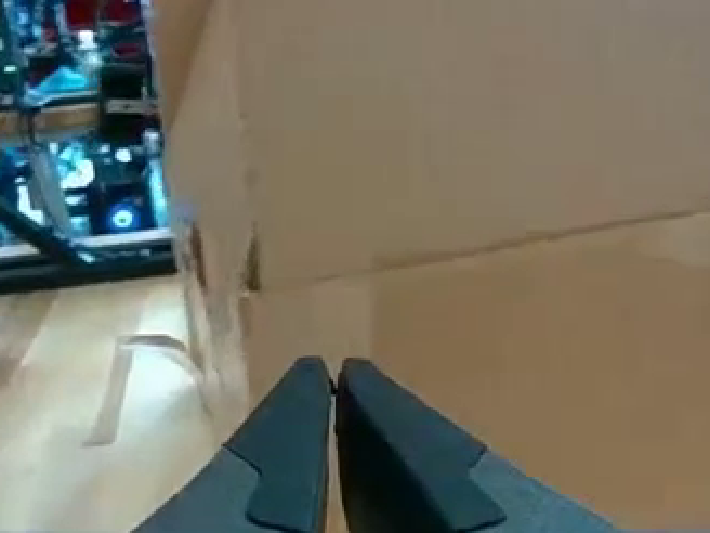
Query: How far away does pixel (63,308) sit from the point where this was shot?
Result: In camera coordinates, pixel (63,308) has a depth of 63.5 cm.
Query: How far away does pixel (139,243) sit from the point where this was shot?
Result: In camera coordinates, pixel (139,243) has a depth of 70.2 cm.
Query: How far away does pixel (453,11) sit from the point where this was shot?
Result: In camera coordinates, pixel (453,11) has a depth of 19.5 cm.
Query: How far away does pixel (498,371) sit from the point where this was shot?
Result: In camera coordinates, pixel (498,371) has a depth of 24.4 cm.
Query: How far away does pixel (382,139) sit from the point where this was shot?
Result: In camera coordinates, pixel (382,139) has a depth of 20.1 cm.
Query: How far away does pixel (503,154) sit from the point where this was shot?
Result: In camera coordinates, pixel (503,154) has a depth of 21.7 cm.
